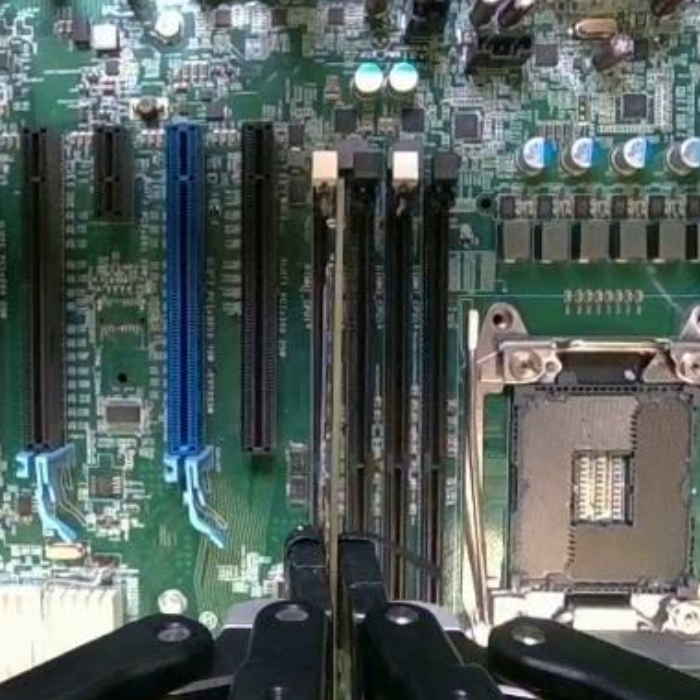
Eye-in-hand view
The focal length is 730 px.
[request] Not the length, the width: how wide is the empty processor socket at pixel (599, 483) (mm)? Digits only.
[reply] 48
